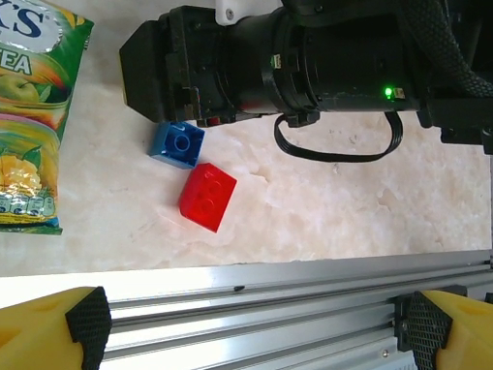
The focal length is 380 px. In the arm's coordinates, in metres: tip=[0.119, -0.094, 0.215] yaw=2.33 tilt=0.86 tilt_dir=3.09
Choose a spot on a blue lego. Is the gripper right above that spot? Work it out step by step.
Blue lego: at (177, 144)
Going straight down, the gripper lands at: (57, 239)
Offset right in the image ≈ 0.077 m
Offset up in the image ≈ 0.070 m
Image right, in the arm's axes = (cos(yaw), sin(yaw)) = (cos(2.33), sin(2.33)) = (-0.688, 0.725)
Image up, in the arm's axes = (-sin(yaw), cos(yaw)) = (-0.725, -0.688)
Move = offset right × image right + offset up × image up = 0.077 × (-0.688, 0.725) + 0.070 × (-0.725, -0.688) = (-0.104, 0.008) m
Target = tip + move = (0.119, -0.094) + (-0.104, 0.008) = (0.015, -0.086) m
Distance to move = √((-0.104)² + 0.008²) = 0.104 m
Lined up (within 0.02 m)? 0.104 ≥ 0.02, so no
